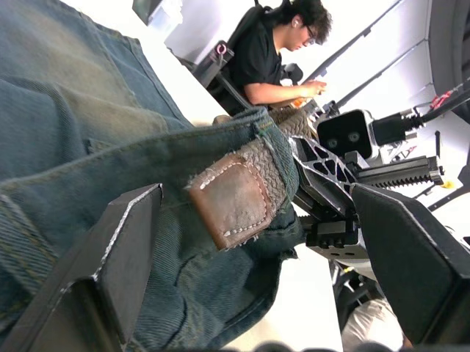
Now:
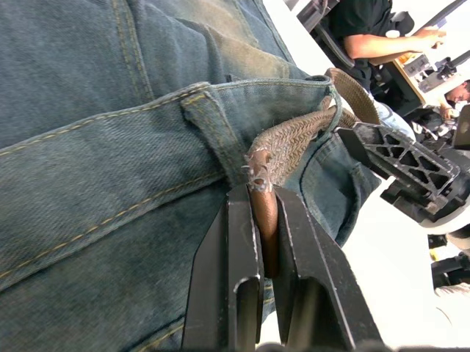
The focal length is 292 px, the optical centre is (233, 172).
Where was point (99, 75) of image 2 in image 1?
out of view
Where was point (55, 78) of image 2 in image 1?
out of view
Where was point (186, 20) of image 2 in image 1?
[26, 80]
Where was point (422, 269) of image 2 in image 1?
[326, 311]
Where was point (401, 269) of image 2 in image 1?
[304, 319]
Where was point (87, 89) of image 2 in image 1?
out of view
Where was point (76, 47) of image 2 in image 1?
out of view
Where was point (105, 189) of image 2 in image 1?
out of view
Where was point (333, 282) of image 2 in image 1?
on the gripper
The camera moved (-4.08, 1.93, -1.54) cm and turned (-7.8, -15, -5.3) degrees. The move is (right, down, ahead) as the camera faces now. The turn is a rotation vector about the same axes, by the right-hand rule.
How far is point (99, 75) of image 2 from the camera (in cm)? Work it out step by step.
Match in image 1: out of view, so can't triangulate
Depth ~ 14.8 cm
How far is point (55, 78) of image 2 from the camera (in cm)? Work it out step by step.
Match in image 1: out of view, so can't triangulate
Depth ~ 13.3 cm
